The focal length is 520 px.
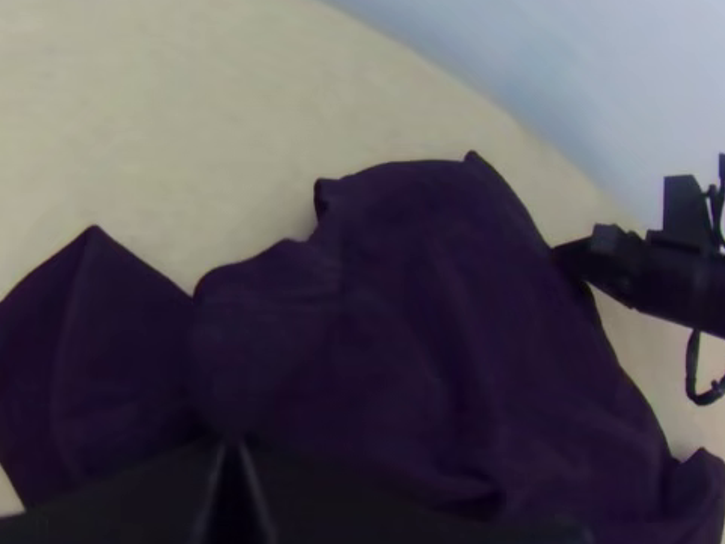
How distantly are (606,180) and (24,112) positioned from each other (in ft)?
2.070

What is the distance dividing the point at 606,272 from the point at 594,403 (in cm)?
9.7

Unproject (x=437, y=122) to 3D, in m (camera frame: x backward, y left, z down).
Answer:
(-0.428, -0.068, -0.125)

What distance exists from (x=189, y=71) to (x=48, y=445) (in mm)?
244

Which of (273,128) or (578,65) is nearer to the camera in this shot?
(273,128)

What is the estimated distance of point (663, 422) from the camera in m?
0.472

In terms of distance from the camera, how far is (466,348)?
30.6 cm

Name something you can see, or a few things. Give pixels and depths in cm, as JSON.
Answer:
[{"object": "t-shirt", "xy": [446, 348], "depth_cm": 30.4}]

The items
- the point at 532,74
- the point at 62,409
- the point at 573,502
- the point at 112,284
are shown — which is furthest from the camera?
the point at 532,74

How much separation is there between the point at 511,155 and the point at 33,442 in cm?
44.9

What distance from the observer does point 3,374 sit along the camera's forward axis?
174 millimetres

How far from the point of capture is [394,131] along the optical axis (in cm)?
38.8

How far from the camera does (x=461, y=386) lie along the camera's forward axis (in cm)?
30.0

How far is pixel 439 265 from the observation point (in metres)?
0.321

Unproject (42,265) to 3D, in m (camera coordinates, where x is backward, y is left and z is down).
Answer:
(-0.203, 0.143, -0.005)

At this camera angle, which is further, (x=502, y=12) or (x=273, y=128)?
(x=502, y=12)

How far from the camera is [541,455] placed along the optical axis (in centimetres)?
31.1

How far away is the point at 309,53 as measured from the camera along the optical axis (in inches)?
14.90
